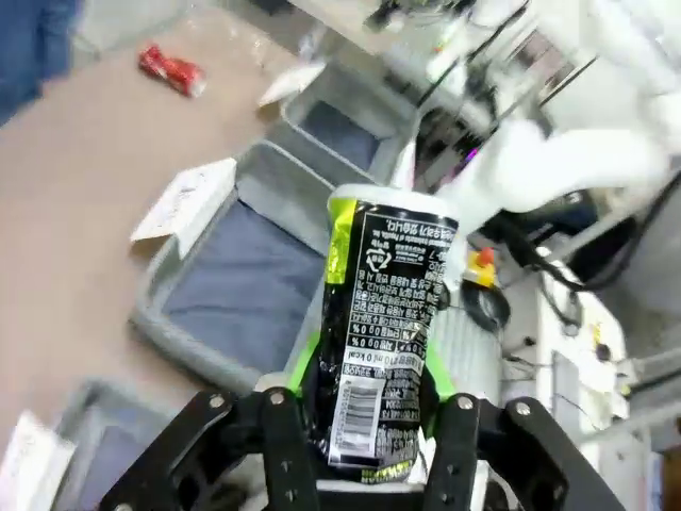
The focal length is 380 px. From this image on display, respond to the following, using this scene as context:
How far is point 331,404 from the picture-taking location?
0.428 ft

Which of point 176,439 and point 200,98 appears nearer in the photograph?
point 176,439

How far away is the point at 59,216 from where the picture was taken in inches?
16.43

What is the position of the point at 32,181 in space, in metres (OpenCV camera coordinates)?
(-0.459, -0.136, 0.412)

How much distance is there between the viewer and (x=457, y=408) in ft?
0.350

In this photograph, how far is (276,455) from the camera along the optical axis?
0.291 ft

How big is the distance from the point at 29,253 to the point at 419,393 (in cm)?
49.6

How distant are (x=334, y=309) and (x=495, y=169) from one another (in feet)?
1.972

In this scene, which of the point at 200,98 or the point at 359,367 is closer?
the point at 359,367

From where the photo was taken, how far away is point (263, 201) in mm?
554

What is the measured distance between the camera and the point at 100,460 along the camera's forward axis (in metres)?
0.305

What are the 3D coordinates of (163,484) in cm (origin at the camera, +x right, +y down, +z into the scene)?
(-4.4, 5.0, 7.5)

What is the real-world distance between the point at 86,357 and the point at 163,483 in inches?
14.95

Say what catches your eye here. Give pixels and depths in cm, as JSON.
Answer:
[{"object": "red can", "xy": [171, 70], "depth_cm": 63.1}, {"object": "black-and-silver can", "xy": [387, 278], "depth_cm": 12.7}]

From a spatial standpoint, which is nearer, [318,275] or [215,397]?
[215,397]

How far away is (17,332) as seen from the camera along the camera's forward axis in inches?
12.43

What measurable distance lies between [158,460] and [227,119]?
706 mm

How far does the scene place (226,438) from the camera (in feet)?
0.338
